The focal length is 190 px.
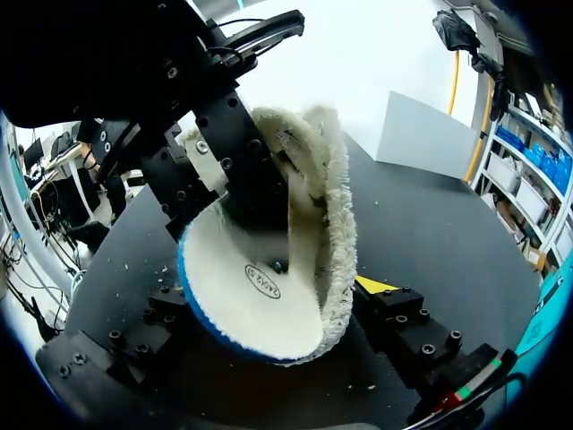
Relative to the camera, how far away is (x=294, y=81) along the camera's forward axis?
3.782 feet

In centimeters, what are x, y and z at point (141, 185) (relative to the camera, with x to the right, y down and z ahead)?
(-155.6, -28.6, 155.7)

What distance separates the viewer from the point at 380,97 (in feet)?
0.894

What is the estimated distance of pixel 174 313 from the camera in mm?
62

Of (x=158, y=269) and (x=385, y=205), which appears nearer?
(x=158, y=269)

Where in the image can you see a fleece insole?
[260,296]

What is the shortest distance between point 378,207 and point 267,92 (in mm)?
1384

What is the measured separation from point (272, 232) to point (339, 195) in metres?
0.037

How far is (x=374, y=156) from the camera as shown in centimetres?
32.3

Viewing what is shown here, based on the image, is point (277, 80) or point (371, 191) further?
point (277, 80)

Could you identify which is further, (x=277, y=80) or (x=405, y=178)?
(x=277, y=80)

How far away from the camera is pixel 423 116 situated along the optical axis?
25.4cm

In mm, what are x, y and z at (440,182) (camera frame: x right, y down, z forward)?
(315, -63, 292)

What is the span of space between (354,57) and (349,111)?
105.7 cm

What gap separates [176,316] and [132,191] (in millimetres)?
2092

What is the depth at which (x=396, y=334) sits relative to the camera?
5.4 cm

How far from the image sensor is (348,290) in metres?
0.081

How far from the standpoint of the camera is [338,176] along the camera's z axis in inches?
3.54
